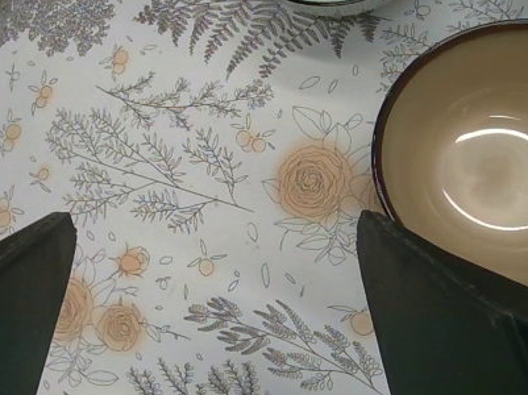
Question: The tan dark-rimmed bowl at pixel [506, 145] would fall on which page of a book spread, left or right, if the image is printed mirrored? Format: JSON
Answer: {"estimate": "left"}

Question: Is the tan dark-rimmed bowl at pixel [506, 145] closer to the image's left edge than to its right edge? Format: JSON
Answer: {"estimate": "no"}

